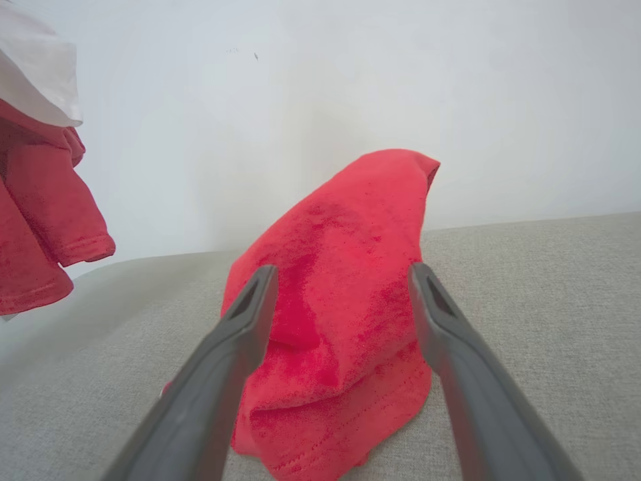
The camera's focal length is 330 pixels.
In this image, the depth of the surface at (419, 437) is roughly 160 millimeters.
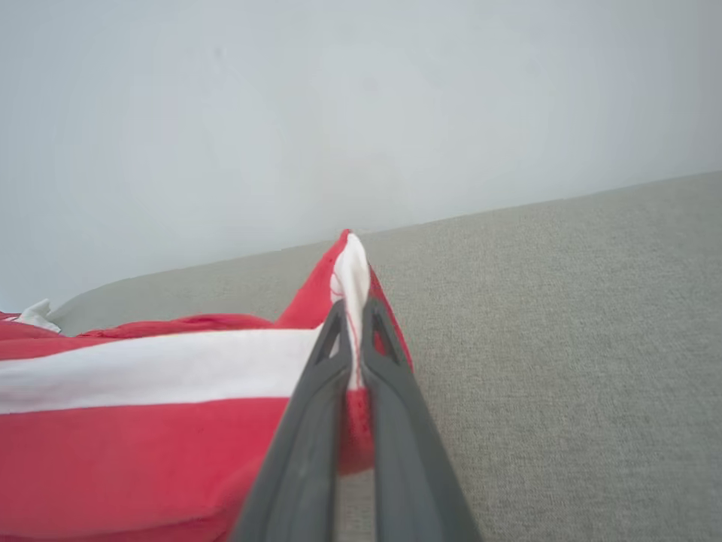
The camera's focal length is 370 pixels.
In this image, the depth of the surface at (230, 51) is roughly 534 millimeters.
